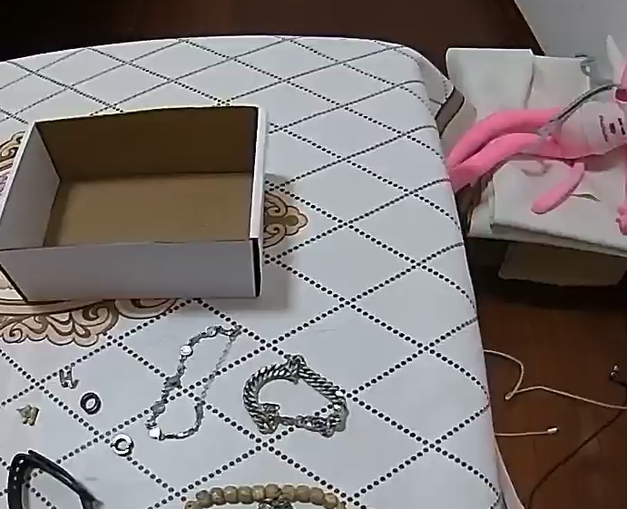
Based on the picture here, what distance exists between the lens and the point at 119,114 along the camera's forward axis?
386mm

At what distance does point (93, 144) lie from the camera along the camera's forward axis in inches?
16.04

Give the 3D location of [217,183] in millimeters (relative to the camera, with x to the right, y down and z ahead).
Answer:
(-75, -57, 437)

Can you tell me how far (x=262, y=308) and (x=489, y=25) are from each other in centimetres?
132.2

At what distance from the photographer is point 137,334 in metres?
0.367

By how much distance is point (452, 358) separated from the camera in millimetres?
367

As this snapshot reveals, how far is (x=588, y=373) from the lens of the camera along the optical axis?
0.841 meters

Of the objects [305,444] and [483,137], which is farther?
[483,137]

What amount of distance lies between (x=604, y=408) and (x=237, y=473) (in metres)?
0.729

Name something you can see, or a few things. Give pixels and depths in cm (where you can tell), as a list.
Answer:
- black watch (54, 500): 30.1 cm
- thick silver link bracelet (295, 396)
- desk (391, 249): 41.5 cm
- open cardboard box (135, 278): 35.7 cm
- thin silver chain (187, 396)

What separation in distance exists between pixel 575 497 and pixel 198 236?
691 millimetres

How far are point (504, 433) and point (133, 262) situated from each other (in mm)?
650

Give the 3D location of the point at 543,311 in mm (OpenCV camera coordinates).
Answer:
(392, 87, 899)

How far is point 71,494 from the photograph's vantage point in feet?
1.000

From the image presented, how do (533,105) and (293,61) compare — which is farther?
(533,105)

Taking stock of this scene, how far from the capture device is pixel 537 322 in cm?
88.7

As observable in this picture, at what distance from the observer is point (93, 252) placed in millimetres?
330

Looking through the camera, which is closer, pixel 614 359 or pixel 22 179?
pixel 22 179
